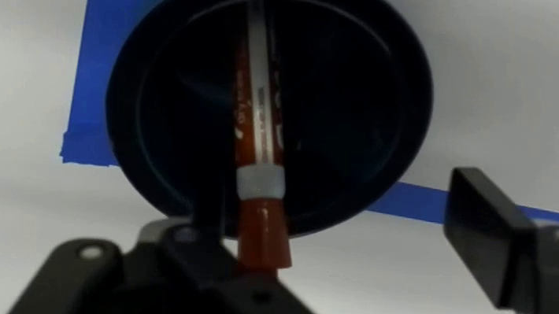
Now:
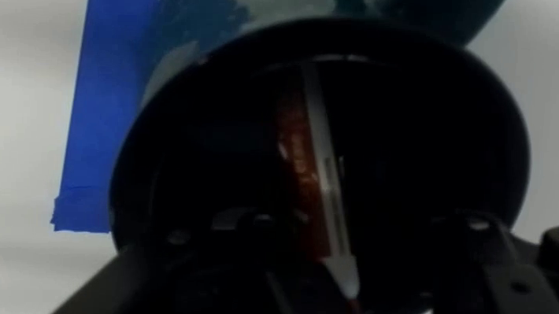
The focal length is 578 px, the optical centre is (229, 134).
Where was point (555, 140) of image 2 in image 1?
[504, 97]
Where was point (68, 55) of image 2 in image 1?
[75, 18]
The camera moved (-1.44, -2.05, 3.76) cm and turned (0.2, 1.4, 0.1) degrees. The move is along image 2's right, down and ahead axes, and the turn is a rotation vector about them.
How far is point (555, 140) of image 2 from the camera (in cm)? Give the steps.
In image 1: (504, 97)
Lens distortion: small
With the camera's turn undone = (504, 97) rotated by (-0.2, -1.4, -0.1) degrees = (487, 99)
Parallax in x = 487 - 555 = -68 px
Pixels from centre = 487 - 229 = 258 px
Depth = (focal length × move right - pixels from centre × move ahead) / parallax = (578 × (-1.44) - 258 × 3.76) / (-68) = (-832.32 - 970.08) / (-68) = -1802.4 / (-68) = 26.5 cm
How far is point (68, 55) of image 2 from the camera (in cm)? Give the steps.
In image 1: (75, 18)
Lens distortion: small
With the camera's turn undone = (75, 18) rotated by (-0.2, -1.4, -0.1) degrees = (60, 20)
Parallax in y = 20 - 55 = -35 px
Pixels from centre = 20 - 134 = -114 px
Depth = (focal length × move down - pixels from centre × move ahead) / parallax = (578 × (-2.05) - (-114) × 3.76) / (-35) = (-1184.9 - (-428.64)) / (-35) = -756.26 / (-35) = 21.6 cm
